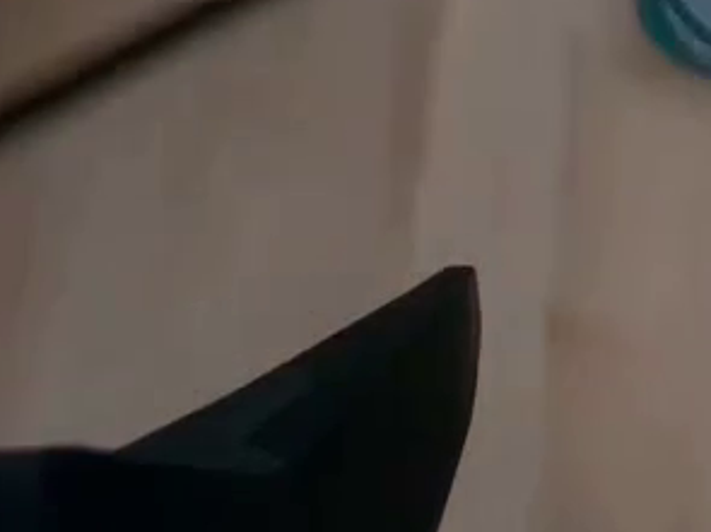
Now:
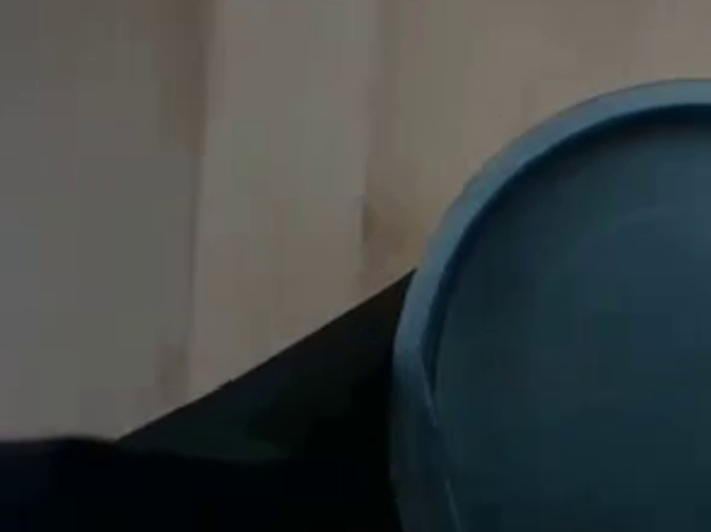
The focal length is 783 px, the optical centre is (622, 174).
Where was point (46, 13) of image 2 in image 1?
[294, 117]
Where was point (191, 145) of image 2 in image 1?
[405, 241]
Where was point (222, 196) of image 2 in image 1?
hidden
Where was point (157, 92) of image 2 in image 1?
[380, 192]
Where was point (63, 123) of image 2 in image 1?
[300, 216]
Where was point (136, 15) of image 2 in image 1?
[367, 123]
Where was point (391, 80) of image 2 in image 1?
[577, 191]
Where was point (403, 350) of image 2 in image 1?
on the gripper
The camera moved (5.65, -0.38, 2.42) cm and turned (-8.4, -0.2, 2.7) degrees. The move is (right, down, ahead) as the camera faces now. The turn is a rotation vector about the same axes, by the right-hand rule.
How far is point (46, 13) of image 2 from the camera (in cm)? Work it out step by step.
Match in image 1: (294, 117)
Lens distortion: too large to triangulate
Estimated depth: about 21.5 cm
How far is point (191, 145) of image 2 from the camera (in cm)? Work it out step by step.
Match in image 1: (405, 241)
Lens distortion: small
Without the rotation = (405, 241) rotated by (8.4, 0.2, -2.7) degrees = (409, 136)
Shift in x = 409 - 191 = 218 px
Pixels from centre = 409 - 622 = -213 px
Depth = (focal length * move right - pixels from centre * move ahead) / shift = (783 * 5.65 - (-213) * 2.42) / 218 = (4423.95 - (-515.46)) / 218 = 4939.41 / 218 = 22.7 cm
